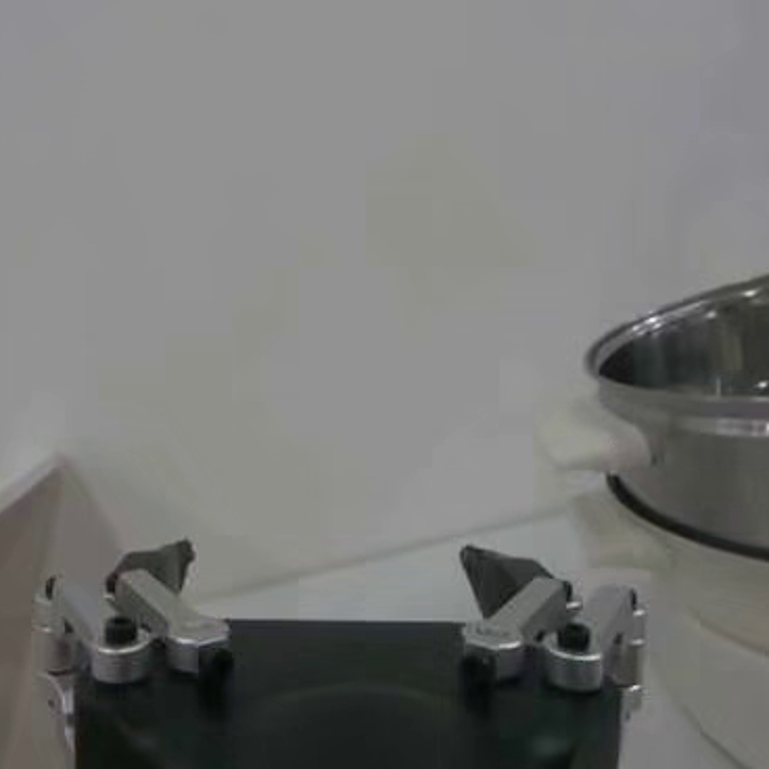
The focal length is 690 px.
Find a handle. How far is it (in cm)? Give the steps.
Location: (588, 439)
Edges: (536, 435), (642, 435)
Apparent span = 642 - 536 = 106 px
Physical span ≈ 5.5 cm
Depth = focal length × physical span / apparent span = 690 × 5.5 / 106 = 35.8 cm
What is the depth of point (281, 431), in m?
0.710
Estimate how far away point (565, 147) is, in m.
0.631
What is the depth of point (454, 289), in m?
0.667
